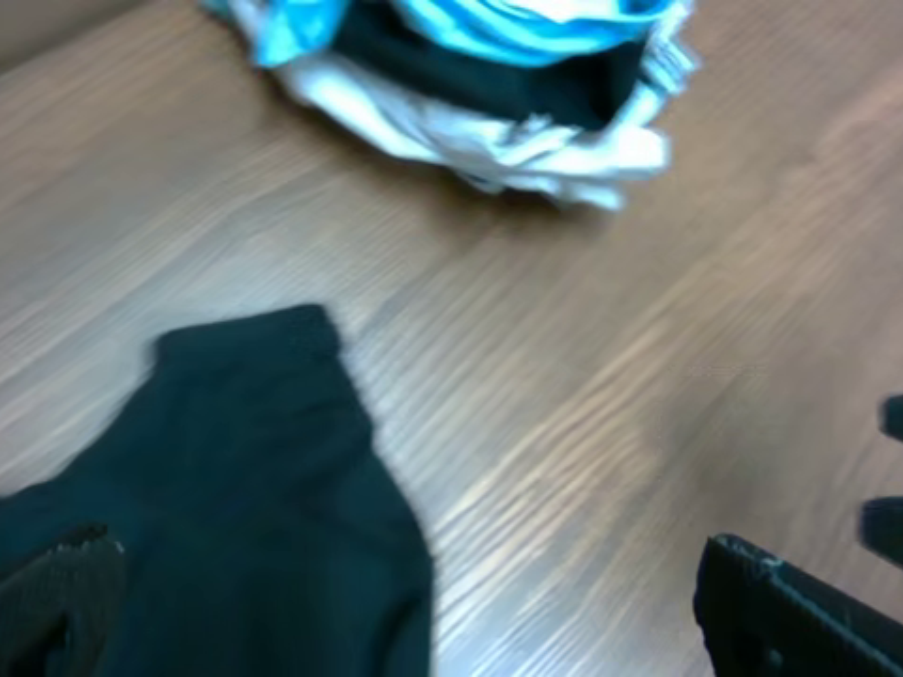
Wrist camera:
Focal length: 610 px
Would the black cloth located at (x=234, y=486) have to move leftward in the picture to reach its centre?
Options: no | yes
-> no
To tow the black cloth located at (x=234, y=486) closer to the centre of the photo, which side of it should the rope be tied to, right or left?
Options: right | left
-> right
